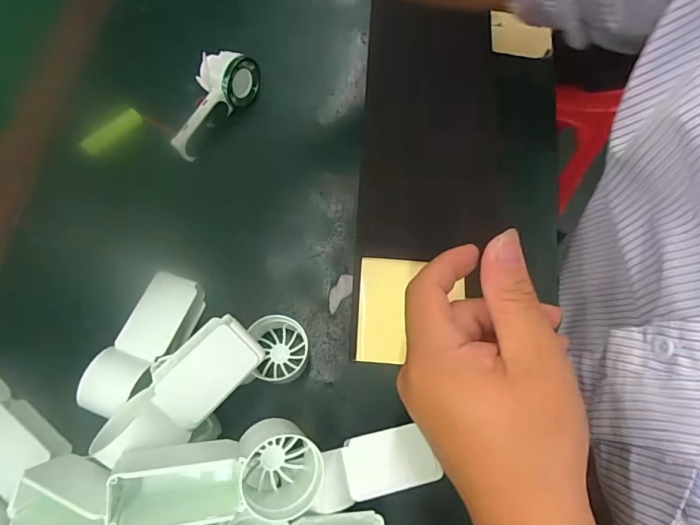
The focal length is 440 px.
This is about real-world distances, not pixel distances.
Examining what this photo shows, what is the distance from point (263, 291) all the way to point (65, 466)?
0.15 meters

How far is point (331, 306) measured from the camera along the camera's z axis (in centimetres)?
31.4

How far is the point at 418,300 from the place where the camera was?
8.37 inches

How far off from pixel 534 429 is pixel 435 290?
72mm

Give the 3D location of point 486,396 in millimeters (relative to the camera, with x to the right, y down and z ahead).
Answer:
(55, 55, 180)

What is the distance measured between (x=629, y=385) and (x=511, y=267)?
0.10 m

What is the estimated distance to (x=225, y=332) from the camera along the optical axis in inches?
9.28

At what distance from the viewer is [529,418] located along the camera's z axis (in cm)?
17.6

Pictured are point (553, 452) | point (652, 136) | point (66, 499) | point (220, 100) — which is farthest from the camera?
point (220, 100)

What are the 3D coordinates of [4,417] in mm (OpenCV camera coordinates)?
(-198, 89, 253)

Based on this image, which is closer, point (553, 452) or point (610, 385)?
point (553, 452)

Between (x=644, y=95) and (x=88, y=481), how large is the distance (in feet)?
1.15

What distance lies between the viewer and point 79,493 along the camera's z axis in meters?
0.21

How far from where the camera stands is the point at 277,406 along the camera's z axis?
0.28m

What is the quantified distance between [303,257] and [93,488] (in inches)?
7.17

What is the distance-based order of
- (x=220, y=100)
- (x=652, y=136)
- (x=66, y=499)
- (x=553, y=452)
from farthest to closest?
(x=220, y=100) → (x=652, y=136) → (x=66, y=499) → (x=553, y=452)

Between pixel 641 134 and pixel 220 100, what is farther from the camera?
pixel 220 100

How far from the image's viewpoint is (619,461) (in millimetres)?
245

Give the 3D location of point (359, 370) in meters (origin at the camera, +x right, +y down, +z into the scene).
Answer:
(0.006, 0.073, 0.298)

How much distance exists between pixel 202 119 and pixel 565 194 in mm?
817

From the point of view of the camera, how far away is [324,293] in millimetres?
317

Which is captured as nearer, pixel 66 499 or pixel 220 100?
pixel 66 499

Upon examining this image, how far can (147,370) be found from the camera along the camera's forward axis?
10.25 inches
